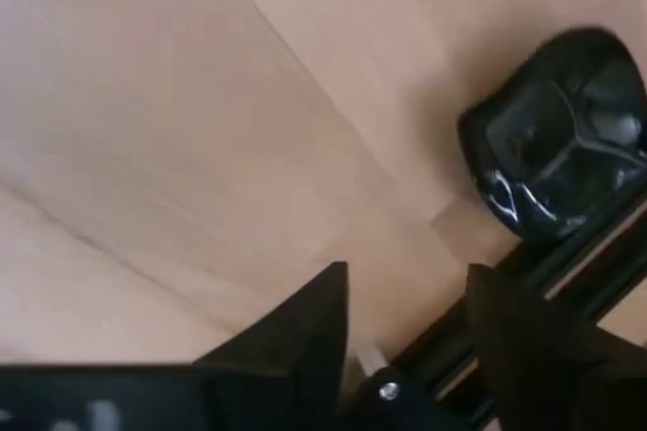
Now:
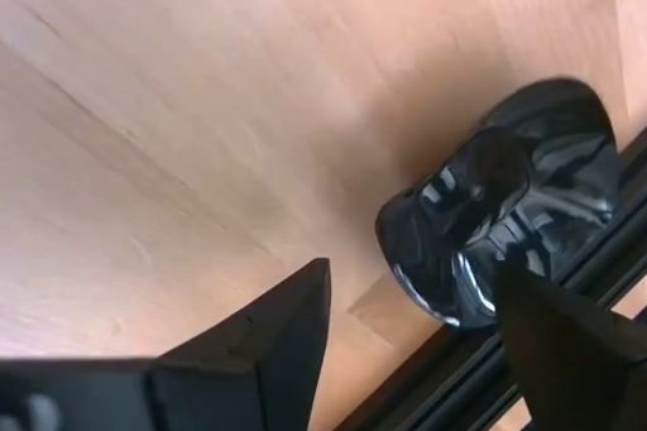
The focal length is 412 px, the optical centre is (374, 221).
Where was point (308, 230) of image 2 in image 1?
[405, 143]
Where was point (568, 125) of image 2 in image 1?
[598, 67]
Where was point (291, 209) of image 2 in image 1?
[395, 124]
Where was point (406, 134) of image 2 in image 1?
[476, 77]
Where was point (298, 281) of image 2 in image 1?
on the gripper
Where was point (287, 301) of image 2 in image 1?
on the gripper
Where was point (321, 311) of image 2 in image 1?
on the gripper
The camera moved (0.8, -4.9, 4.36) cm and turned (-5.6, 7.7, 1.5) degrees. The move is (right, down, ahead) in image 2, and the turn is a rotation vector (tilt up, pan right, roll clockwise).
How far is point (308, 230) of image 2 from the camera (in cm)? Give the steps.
In image 1: (405, 143)
Lens distortion: small
Without the rotation = (405, 143) rotated by (5.6, -7.7, -1.5) degrees = (347, 100)
Shift in y = 100 − 230 = -130 px
Pixels from centre = 100 − 221 = -121 px
Depth = (focal length × move down − pixels from centre × move ahead) ÷ shift = (412 × (-4.9) − (-121) × 4.36) ÷ (-130) = (-2018.8 − (-527.56)) ÷ (-130) = -1491.24 ÷ (-130) = 11.5 cm
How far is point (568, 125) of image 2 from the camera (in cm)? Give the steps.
In image 1: (598, 67)
Lens distortion: small
Without the rotation = (598, 67) rotated by (5.6, -7.7, -1.5) degrees = (534, 25)
Shift in y = 25 − 125 = -100 px
Pixels from centre = 25 − 221 = -196 px
Depth = (focal length × move down − pixels from centre × move ahead) ÷ shift = (412 × (-4.9) − (-196) × 4.36) ÷ (-100) = (-2018.8 − (-854.56)) ÷ (-100) = -1164.24 ÷ (-100) = 11.6 cm
